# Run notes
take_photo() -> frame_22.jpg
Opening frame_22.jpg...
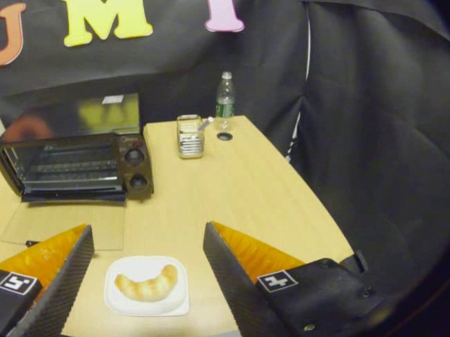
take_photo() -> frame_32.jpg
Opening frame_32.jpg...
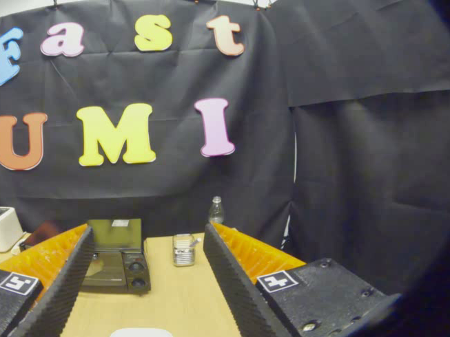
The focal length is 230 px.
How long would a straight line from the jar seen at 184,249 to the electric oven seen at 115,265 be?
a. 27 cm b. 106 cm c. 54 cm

a

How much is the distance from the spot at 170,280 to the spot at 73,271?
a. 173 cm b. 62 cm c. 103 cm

b

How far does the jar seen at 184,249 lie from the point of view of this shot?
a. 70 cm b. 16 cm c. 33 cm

a

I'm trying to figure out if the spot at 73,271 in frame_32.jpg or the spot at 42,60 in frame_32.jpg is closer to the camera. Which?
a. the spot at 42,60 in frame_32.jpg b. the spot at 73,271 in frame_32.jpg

b

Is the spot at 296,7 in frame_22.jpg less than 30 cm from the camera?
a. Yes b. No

b

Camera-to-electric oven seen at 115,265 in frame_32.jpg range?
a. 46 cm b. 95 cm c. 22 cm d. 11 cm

a

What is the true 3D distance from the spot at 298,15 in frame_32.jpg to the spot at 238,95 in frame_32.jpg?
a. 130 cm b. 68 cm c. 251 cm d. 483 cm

b

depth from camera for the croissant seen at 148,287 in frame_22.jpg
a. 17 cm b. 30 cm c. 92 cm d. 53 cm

b

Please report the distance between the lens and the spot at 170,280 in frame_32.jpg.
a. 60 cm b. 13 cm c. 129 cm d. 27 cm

a

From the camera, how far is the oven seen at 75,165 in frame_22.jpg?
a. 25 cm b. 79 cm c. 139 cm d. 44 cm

d

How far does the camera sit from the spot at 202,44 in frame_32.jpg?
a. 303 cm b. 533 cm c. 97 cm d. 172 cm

c

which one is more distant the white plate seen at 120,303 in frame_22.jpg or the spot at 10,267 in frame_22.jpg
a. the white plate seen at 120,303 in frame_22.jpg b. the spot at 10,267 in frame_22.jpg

a

